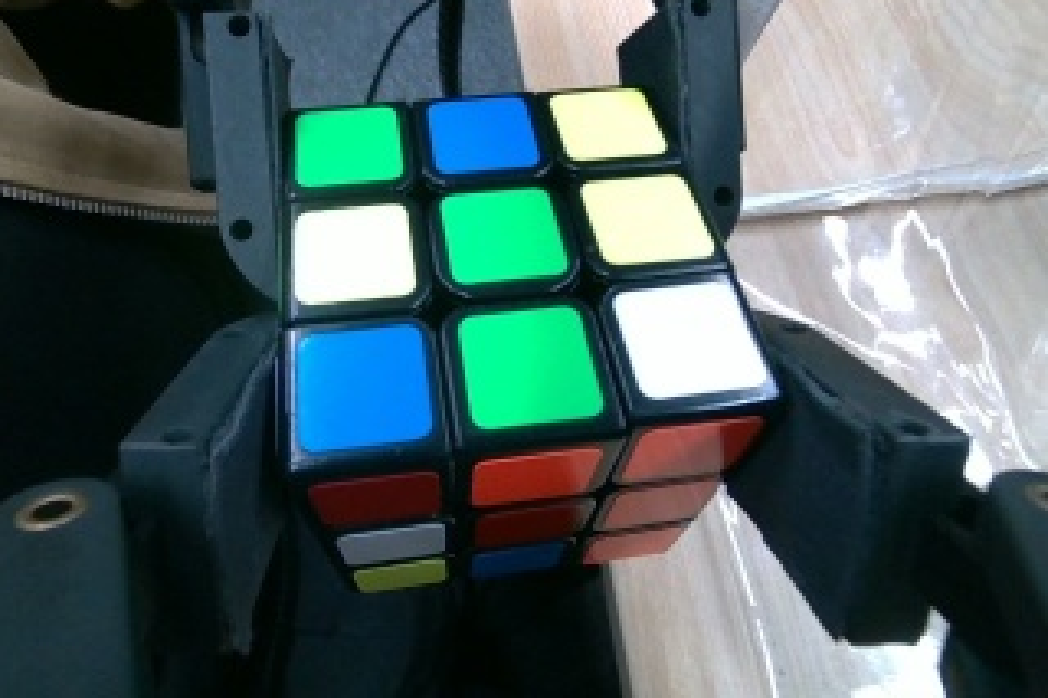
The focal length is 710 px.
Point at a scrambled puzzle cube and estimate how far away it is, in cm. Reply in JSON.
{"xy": [528, 394], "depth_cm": 7.6}
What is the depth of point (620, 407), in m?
0.076
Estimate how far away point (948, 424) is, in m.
0.066
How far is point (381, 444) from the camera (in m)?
0.074
